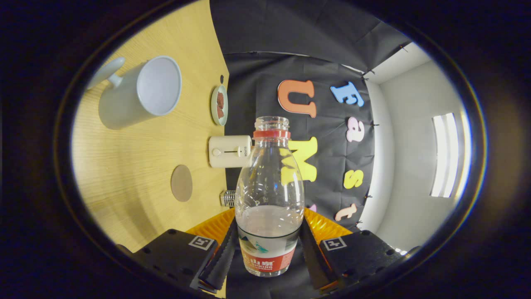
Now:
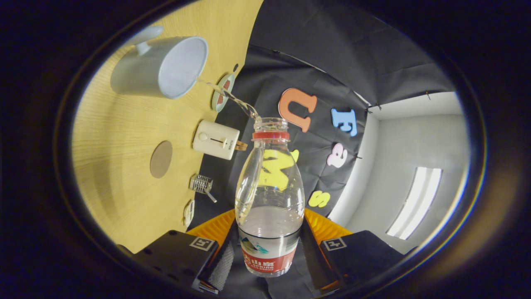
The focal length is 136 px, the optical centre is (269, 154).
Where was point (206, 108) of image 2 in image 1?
[210, 125]
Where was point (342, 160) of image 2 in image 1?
[360, 132]
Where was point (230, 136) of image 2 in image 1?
[242, 143]
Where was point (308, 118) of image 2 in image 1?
[312, 103]
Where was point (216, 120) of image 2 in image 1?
[225, 133]
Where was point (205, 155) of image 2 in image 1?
[226, 169]
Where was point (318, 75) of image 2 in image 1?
[303, 60]
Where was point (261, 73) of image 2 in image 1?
[249, 76]
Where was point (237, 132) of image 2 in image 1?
[247, 137]
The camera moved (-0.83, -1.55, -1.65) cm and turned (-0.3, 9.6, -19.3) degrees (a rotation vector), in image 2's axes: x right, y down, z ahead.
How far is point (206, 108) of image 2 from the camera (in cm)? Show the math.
Match in image 1: (210, 125)
Lens distortion: too large to triangulate
Depth ≈ 46.3 cm
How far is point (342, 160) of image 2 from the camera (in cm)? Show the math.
Match in image 1: (360, 132)
Lens distortion: too large to triangulate
Depth ≈ 117.6 cm
